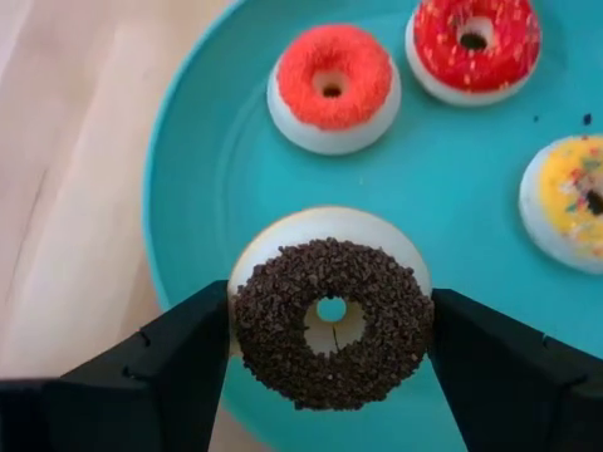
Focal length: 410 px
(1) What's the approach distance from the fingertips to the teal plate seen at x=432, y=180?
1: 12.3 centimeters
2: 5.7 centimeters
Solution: 2
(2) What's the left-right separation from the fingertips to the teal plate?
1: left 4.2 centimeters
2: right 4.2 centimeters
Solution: 2
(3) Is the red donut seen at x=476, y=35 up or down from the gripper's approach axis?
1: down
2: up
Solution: 2
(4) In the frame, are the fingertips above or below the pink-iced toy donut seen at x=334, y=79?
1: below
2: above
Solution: 1
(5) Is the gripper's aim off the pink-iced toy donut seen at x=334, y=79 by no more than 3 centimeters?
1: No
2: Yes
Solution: 1
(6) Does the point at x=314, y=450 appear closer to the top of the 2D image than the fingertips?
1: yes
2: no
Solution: 2
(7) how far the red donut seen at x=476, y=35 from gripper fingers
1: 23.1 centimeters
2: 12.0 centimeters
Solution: 2
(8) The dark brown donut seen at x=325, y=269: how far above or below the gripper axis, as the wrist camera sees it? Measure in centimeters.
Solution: up 1.7 centimeters
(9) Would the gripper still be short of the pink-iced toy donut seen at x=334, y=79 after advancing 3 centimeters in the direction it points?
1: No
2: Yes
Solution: 2
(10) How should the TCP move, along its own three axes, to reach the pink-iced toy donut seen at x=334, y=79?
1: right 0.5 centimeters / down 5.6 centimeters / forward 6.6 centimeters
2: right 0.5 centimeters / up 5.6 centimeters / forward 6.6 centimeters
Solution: 2
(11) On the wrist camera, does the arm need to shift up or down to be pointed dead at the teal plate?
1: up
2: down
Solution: 1
